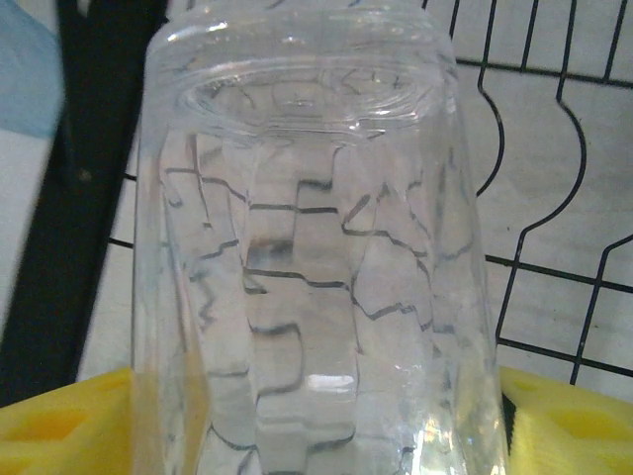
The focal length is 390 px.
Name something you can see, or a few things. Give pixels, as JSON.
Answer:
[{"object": "clear glass tumbler", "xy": [316, 248]}]

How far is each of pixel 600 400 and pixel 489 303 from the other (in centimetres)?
13.4

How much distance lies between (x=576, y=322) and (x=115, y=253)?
0.867 ft

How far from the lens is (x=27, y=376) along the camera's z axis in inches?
7.16

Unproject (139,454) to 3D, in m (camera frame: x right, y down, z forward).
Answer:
(-0.037, 0.047, 0.083)

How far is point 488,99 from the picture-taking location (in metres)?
0.205

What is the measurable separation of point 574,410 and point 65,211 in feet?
0.671

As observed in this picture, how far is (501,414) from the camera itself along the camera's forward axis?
3.20 inches

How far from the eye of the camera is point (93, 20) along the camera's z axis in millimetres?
169

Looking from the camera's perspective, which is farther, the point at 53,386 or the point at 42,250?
the point at 53,386

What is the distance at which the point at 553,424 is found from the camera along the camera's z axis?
0.212 ft

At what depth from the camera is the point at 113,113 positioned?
0.635 feet

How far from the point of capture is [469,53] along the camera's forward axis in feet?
0.680

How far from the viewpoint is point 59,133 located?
6.72 inches

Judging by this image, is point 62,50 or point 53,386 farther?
point 53,386

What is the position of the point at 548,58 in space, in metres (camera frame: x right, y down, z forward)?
(0.124, -0.094, 0.201)

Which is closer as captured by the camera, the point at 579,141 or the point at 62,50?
the point at 62,50

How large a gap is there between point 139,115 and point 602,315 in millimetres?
264
